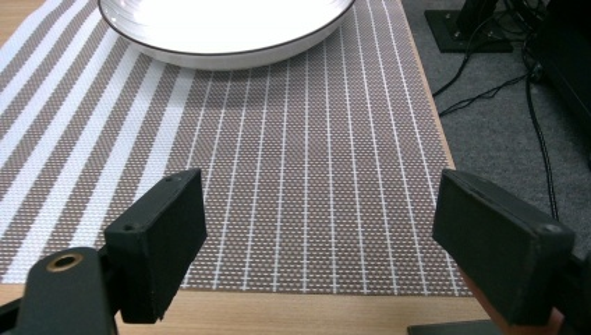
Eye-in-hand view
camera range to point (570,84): 104.0cm
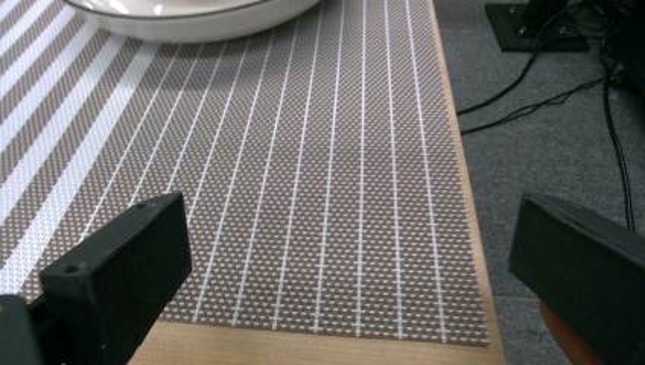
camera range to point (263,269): 11.2cm
